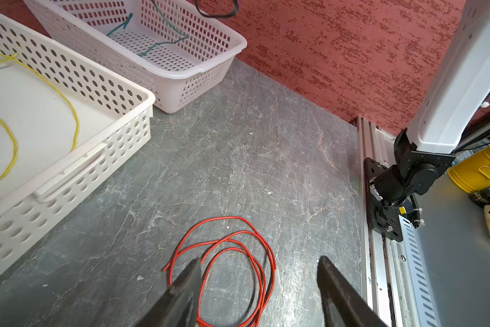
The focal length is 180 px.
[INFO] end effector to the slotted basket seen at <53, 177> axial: 7.7 centimeters
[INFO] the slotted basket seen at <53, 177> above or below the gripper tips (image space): above
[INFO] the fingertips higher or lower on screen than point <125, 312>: higher
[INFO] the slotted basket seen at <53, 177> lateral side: left
